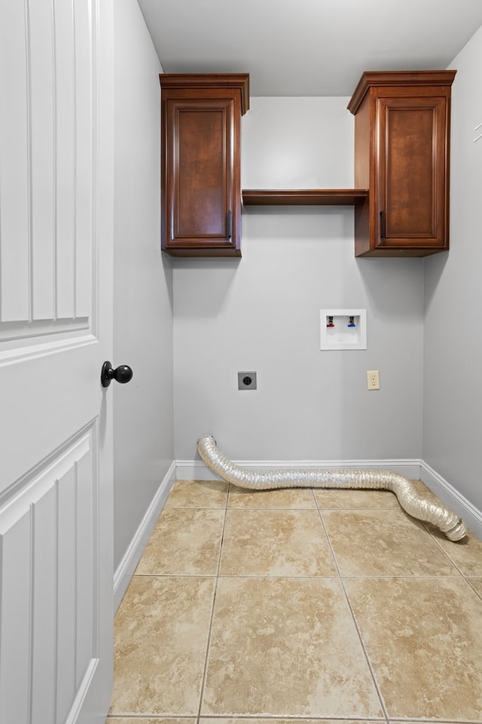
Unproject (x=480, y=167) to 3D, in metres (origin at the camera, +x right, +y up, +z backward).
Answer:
(1.12, 0.91, -2.03)

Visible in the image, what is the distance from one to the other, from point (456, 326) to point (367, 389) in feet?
2.24

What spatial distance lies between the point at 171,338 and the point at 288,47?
64.8 inches

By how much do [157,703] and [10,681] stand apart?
74 centimetres

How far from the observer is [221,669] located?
4.21 feet

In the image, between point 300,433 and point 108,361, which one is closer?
point 108,361

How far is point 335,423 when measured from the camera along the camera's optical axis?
2791 millimetres

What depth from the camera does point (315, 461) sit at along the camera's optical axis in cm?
280

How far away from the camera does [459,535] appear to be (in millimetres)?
1980

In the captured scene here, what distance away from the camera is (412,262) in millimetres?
2695

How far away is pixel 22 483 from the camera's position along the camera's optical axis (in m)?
0.65

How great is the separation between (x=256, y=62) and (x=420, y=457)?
2.47m

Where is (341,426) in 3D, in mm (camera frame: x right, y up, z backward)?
(644, -413, -2791)

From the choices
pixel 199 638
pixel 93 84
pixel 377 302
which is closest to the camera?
pixel 93 84

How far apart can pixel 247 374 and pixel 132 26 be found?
181cm

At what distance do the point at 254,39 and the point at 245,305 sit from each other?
1.35 m

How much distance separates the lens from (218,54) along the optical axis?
2.20m

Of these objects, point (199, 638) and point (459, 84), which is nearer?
point (199, 638)

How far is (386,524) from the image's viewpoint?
2180 mm

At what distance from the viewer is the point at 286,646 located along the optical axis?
53.7 inches

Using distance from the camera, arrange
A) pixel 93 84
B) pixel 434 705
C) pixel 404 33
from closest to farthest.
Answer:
pixel 93 84 < pixel 434 705 < pixel 404 33

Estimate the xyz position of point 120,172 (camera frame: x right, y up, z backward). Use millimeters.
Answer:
(-447, 704, -1619)

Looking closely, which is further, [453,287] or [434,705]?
[453,287]
